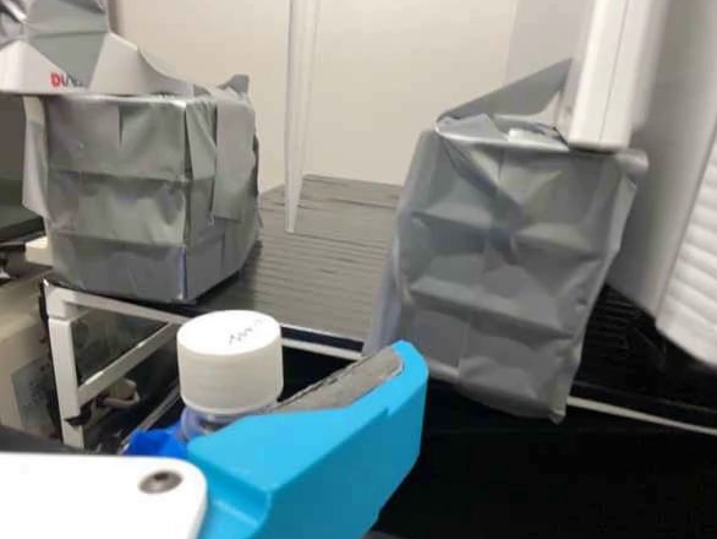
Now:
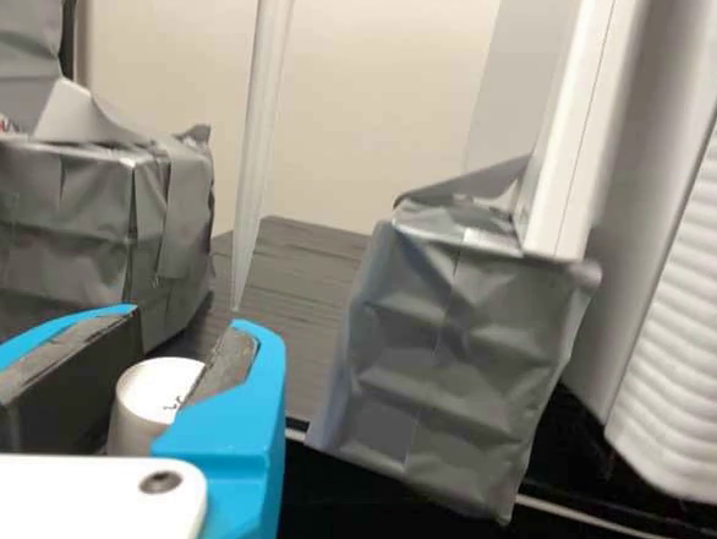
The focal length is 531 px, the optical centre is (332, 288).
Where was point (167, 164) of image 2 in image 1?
[213, 106]
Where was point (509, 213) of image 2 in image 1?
[552, 125]
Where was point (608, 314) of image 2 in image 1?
[656, 210]
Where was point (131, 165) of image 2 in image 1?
[182, 106]
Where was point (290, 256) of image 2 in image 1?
[331, 208]
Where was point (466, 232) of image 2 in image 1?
[510, 132]
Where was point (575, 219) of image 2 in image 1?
[619, 106]
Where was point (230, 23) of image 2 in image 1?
out of view
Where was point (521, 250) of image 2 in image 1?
[567, 144]
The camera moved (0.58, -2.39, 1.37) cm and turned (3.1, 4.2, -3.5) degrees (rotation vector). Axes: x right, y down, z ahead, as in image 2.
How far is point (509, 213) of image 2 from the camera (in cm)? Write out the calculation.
In image 1: (552, 125)
Lens distortion: small
With the camera's turn undone = (552, 125) rotated by (-3.1, -4.2, 3.5) degrees = (513, 172)
Parallax in y = 172 - 213 = -41 px
Pixels from centre = 172 - 288 = -116 px
Depth = (focal length * move down - pixels from centre * move ahead) / parallax = (531 * (-2.39) - (-116) * 1.37) / (-41) = (-1269.09 - (-158.92)) / (-41) = -1110.17 / (-41) = 27.1 cm
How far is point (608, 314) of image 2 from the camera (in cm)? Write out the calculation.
In image 1: (656, 210)
Lens distortion: small
With the camera's turn undone = (656, 210) rotated by (-3.1, -4.2, 3.5) degrees = (606, 259)
Parallax in y = 259 - 314 = -55 px
Pixels from centre = 259 - 288 = -29 px
Depth = (focal length * move down - pixels from centre * move ahead) / parallax = (531 * (-2.39) - (-29) * 1.37) / (-55) = (-1269.09 - (-39.73)) / (-55) = -1229.36 / (-55) = 22.4 cm
